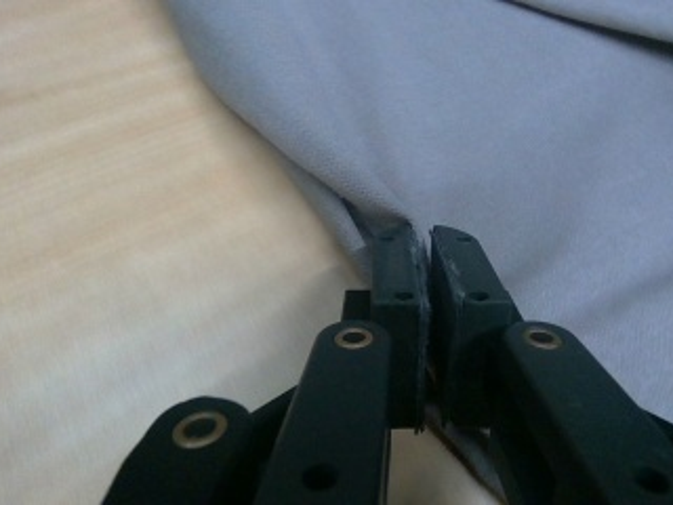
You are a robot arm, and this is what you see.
**What is the depth value of pixel 226,205?**
129 mm

**How distant is pixel 404,219 from pixel 369,137?**
32 mm

**I'd like the distance from the camera to pixel 369,137.**
127 mm

**the camera and pixel 80,274 less than 50 mm apart? Reply YES or NO.**
NO

**How far off is pixel 59,217 from pixel 436,350?**
105 mm

**Roughly how much farther back than pixel 404,219 is pixel 106,55?**
52 mm

**What depth would a depth sensor at the camera report for pixel 59,217?**
129 mm

